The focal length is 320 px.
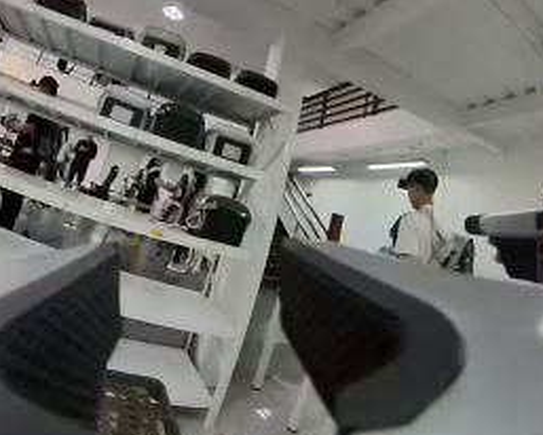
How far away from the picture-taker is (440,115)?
339.3cm

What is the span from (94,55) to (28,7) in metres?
0.536

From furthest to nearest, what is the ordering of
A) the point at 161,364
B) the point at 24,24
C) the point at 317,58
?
the point at 317,58 → the point at 161,364 → the point at 24,24

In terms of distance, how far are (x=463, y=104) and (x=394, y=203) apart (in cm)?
275.6

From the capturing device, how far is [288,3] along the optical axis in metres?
2.194

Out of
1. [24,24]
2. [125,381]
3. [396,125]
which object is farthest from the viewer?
[396,125]

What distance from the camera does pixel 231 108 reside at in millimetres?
2013

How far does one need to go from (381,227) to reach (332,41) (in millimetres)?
4351

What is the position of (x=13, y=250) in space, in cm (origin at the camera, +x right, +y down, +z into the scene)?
(-133.1, 28.5, 143.1)

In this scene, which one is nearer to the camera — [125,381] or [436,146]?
[125,381]

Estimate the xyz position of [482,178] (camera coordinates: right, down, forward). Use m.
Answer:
(3.298, -0.383, 4.776)

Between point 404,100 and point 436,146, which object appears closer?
point 404,100

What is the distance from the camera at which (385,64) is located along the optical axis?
114.73 inches

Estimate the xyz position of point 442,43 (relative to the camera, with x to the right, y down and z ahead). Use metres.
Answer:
(1.575, -1.370, 2.407)

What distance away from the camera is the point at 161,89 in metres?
1.916

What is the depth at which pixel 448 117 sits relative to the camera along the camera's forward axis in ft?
11.371

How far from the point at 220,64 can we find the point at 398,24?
135.8 cm

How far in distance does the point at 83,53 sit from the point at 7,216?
6.365ft

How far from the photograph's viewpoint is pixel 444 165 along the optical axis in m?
5.332

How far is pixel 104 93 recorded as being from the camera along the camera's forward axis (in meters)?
1.472

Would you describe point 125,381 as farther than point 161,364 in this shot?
No

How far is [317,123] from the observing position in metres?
6.436

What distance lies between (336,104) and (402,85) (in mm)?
3022
